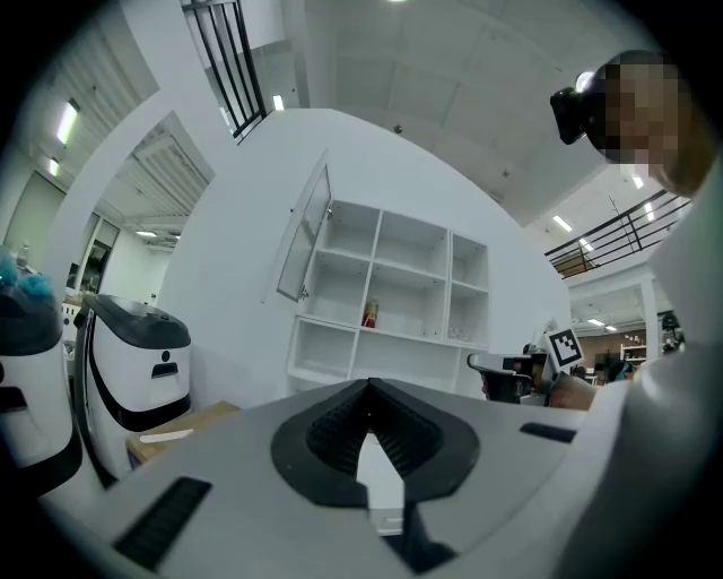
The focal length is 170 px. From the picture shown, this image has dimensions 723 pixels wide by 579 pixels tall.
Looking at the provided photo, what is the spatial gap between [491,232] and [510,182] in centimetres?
415.7

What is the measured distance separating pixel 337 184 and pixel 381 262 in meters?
0.827

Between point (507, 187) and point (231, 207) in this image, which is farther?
point (507, 187)

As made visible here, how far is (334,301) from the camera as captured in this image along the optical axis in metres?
0.974

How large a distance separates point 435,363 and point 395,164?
1623 millimetres

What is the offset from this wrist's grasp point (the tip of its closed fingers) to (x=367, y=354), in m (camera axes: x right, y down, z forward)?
(0.011, 0.306, 0.821)

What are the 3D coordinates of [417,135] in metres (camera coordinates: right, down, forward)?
(1.309, -3.856, 3.244)

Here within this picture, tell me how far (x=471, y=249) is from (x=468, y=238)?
0.375ft

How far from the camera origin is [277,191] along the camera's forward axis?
1122 millimetres

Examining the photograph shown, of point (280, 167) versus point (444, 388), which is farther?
point (280, 167)

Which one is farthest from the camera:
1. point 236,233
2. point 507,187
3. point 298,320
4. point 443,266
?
point 507,187

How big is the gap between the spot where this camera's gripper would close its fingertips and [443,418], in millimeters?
58

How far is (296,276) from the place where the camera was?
61.8 cm

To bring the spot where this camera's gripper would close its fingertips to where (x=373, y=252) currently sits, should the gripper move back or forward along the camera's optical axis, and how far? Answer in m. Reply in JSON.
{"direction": "forward", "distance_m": 0.700}

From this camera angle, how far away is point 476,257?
989 mm

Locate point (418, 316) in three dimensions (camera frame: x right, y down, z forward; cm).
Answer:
(32.9, 15.2, 100.4)

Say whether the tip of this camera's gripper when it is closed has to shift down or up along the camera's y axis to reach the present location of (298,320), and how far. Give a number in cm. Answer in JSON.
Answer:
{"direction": "down", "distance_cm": 7.5}

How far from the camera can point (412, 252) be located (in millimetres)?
1100

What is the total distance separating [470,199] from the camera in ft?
4.331

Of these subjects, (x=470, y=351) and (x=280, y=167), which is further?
(x=280, y=167)

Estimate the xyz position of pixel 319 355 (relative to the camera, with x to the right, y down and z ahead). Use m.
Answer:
(-0.251, 0.360, 0.900)

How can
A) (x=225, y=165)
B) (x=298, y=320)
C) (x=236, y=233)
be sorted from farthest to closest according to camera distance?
(x=225, y=165) → (x=236, y=233) → (x=298, y=320)

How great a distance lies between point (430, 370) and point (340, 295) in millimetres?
708

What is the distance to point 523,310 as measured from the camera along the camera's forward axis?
1122 millimetres

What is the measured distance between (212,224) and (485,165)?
5.521 meters

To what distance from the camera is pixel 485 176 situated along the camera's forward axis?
3.466 metres

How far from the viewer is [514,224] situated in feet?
4.399
